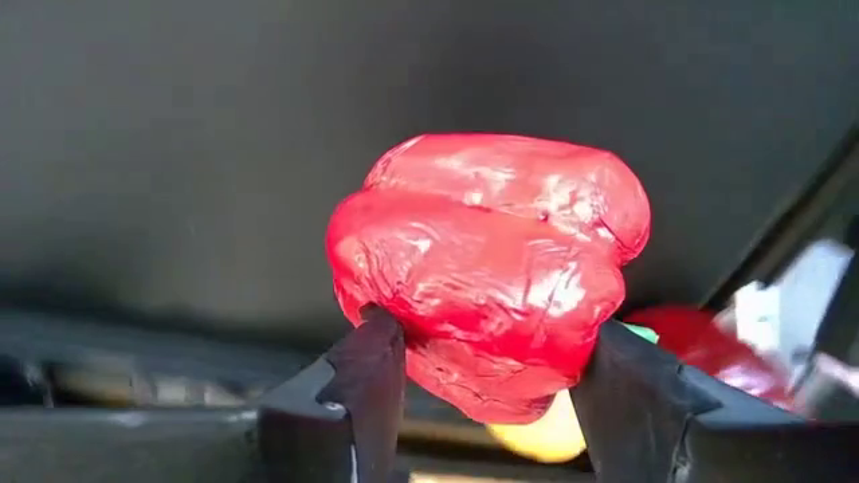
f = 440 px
The physical width of the red pepper at pixel (490, 228) comes out to 2.4 inches.
Weighing the red pepper at pixel (490, 228) against the yellow lemon for camera distance, the nearer is the red pepper.
